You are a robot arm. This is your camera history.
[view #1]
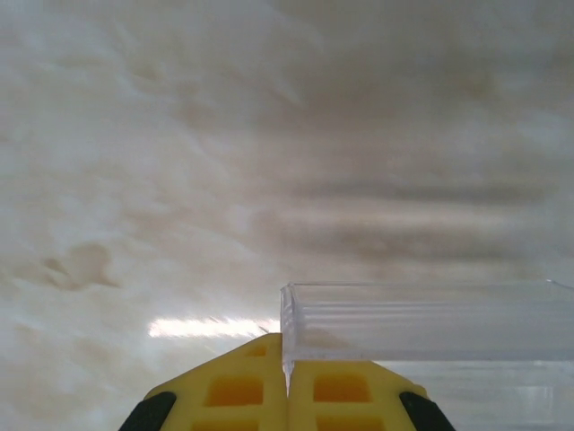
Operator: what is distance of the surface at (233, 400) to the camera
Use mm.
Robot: About 72 mm.
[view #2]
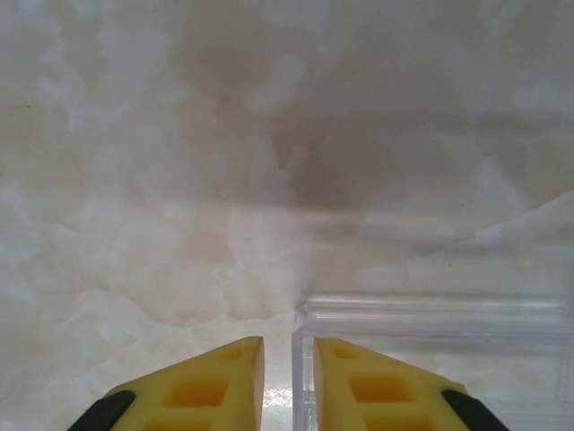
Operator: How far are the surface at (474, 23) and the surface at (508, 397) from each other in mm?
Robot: roughly 144 mm
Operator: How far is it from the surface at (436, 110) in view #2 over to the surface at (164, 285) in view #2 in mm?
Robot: 125 mm
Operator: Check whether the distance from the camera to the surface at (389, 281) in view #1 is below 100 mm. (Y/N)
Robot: N
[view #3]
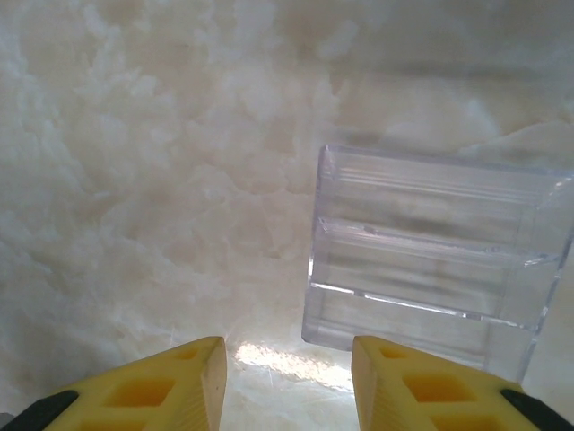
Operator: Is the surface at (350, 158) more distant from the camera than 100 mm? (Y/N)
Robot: Y
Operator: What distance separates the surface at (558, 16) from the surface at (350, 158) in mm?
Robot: Just about 123 mm.
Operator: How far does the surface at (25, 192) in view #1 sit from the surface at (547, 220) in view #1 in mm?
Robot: It comes to 264 mm.
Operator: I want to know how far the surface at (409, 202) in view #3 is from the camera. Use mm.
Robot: Approximately 205 mm.
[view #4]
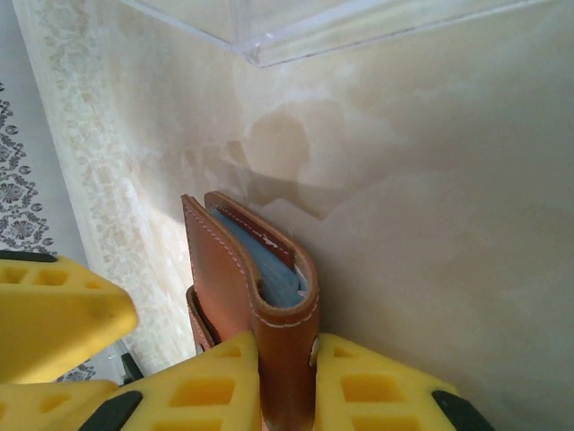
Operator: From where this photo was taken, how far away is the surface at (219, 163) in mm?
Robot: The surface at (219, 163) sits about 124 mm away.
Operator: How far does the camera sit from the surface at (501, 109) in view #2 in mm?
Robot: Its depth is about 126 mm.
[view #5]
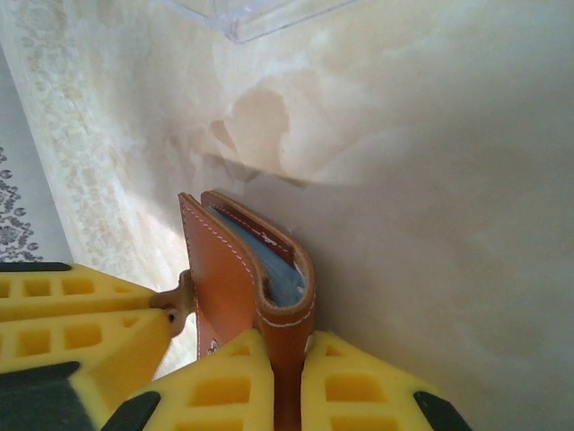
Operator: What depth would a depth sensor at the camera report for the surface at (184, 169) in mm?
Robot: 145 mm or so.
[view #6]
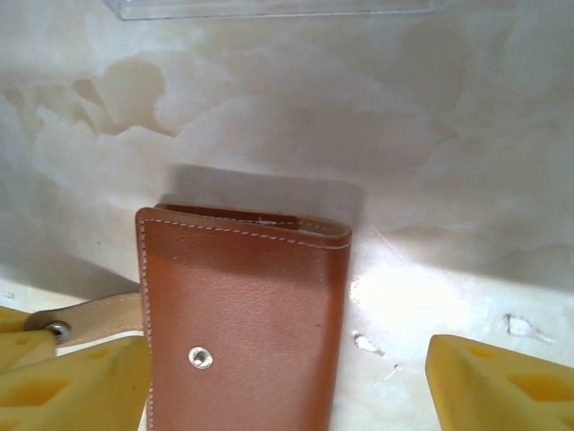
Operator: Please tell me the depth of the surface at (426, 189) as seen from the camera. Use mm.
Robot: Maybe 111 mm.
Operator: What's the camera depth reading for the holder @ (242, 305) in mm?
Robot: Maybe 117 mm.
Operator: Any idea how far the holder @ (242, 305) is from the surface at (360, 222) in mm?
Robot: It comes to 48 mm.
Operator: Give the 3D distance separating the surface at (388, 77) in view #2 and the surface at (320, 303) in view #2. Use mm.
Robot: ~89 mm
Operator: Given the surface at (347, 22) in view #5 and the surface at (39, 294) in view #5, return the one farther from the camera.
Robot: Probably the surface at (39, 294) in view #5.
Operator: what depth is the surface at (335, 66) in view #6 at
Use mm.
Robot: About 107 mm from the camera.
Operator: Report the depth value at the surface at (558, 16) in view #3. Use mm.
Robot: 175 mm, roughly.
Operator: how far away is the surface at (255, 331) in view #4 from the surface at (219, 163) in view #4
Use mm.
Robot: Approximately 68 mm.
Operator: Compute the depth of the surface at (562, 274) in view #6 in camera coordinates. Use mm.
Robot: It's 107 mm away.
